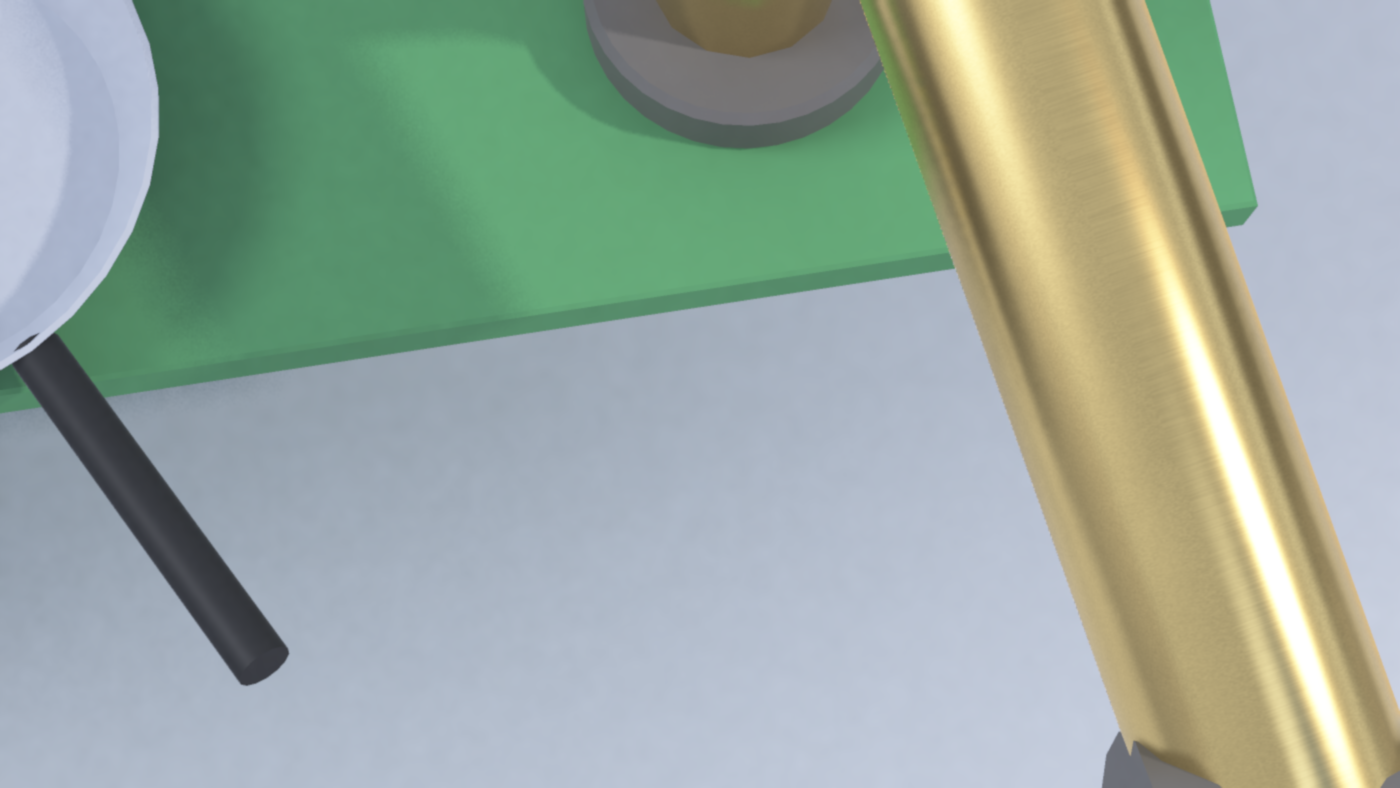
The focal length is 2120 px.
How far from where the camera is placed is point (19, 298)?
89.6 cm

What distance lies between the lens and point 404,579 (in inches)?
65.16

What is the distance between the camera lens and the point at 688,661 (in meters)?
1.640

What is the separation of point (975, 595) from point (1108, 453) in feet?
3.452

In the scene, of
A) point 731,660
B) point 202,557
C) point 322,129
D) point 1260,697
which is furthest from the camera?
point 731,660

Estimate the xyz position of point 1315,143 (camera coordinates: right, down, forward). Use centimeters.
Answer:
(50.8, -20.7, 174.5)

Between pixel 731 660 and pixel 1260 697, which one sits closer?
pixel 1260 697

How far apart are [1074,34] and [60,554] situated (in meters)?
1.233

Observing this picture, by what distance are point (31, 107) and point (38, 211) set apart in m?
0.048

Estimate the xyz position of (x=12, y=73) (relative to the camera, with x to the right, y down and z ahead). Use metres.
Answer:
(-0.299, -0.139, 0.920)

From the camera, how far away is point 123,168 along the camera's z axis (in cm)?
90.3

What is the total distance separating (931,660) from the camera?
164.1 cm

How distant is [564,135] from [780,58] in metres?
0.101

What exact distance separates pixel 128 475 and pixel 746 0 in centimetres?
30.5

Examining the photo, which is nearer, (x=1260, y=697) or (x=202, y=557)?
(x=1260, y=697)

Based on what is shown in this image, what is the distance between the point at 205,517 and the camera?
166.7 cm

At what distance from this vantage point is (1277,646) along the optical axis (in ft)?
1.999

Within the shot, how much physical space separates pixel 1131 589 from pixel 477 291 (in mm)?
372

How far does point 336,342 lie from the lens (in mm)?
897

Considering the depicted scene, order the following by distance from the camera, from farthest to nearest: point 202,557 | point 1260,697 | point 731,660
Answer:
point 731,660 → point 202,557 → point 1260,697

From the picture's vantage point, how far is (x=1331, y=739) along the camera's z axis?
60.9 cm

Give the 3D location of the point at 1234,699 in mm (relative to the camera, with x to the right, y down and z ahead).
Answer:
(154, 88, 610)
